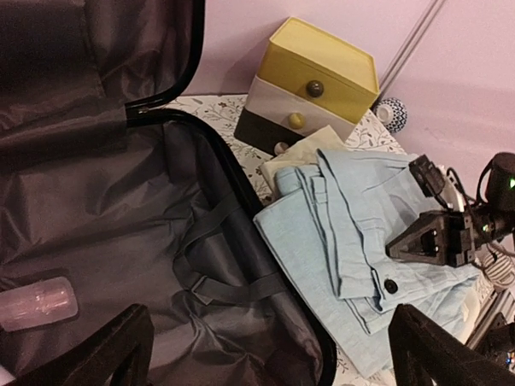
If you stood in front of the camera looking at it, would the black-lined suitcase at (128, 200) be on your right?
yes

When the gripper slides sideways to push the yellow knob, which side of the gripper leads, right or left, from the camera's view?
right

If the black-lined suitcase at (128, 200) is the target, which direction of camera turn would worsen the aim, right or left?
right

